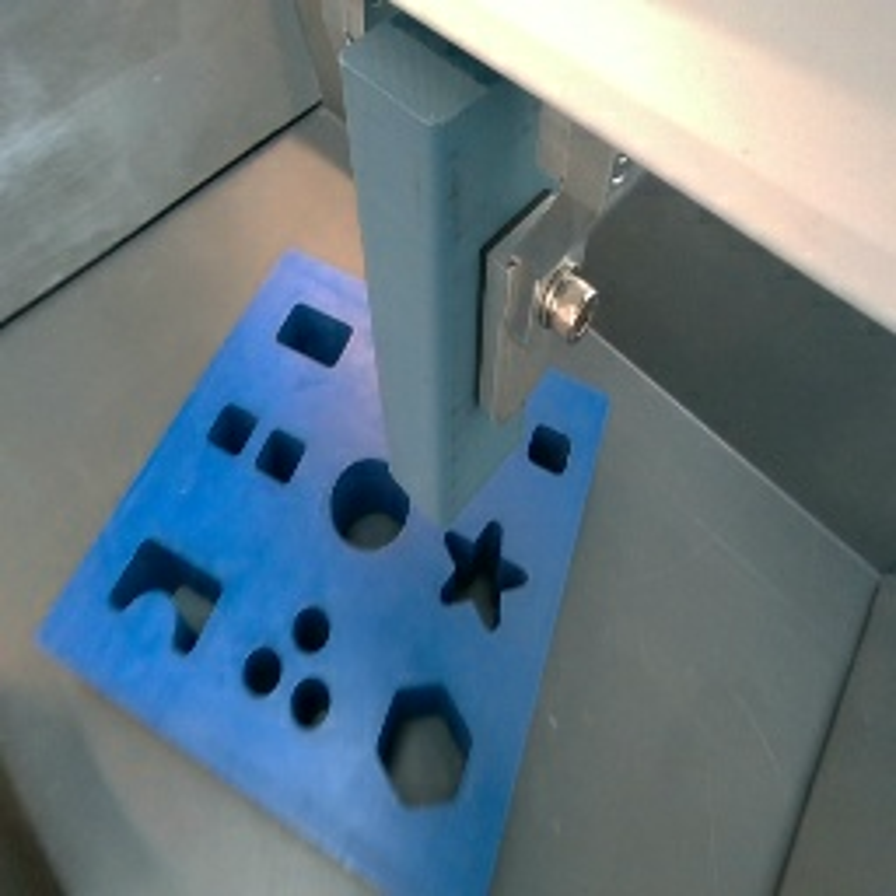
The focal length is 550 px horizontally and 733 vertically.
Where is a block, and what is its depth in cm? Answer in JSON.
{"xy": [267, 596], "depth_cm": 27.2}
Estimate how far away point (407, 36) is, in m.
0.104
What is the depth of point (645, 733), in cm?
30.0
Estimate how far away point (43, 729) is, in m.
0.290
